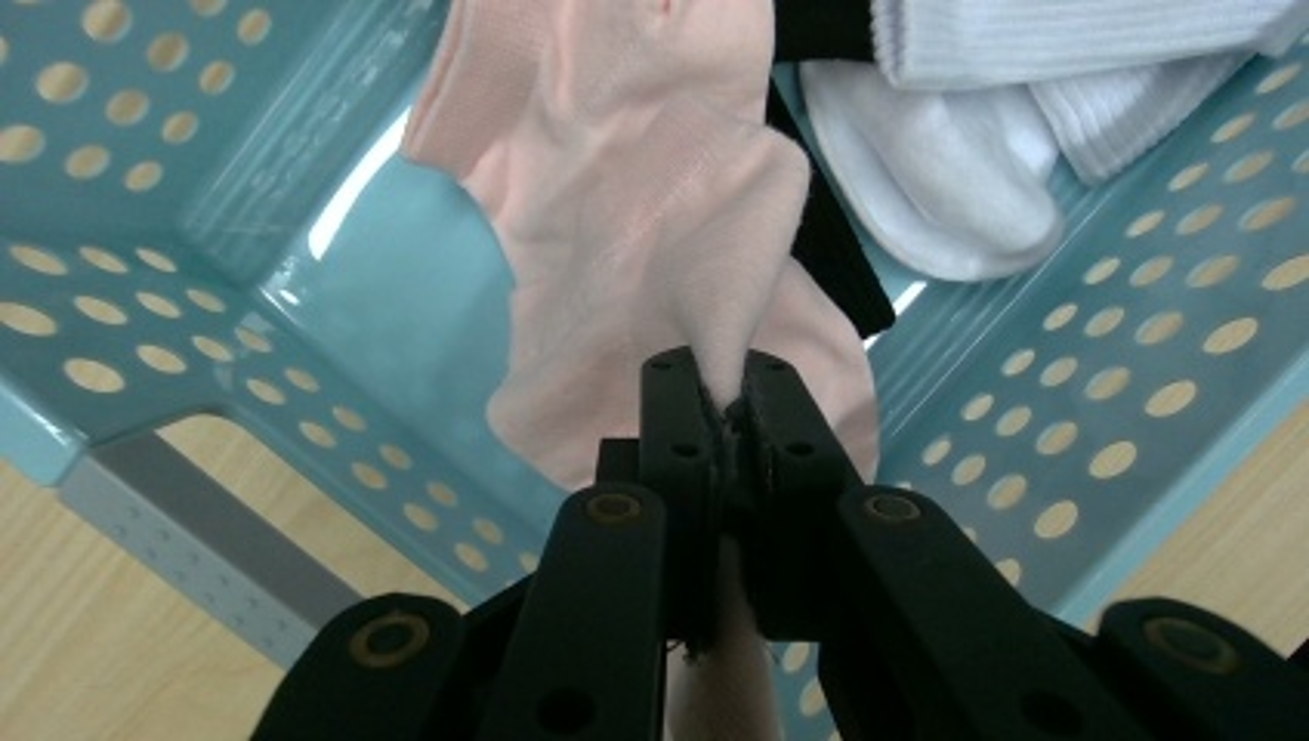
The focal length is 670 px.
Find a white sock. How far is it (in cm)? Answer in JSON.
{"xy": [940, 159], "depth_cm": 16.1}
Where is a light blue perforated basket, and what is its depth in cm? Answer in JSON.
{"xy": [257, 276], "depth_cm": 18.4}
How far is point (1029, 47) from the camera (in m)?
0.157
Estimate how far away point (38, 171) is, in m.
0.138
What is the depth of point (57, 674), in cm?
20.0
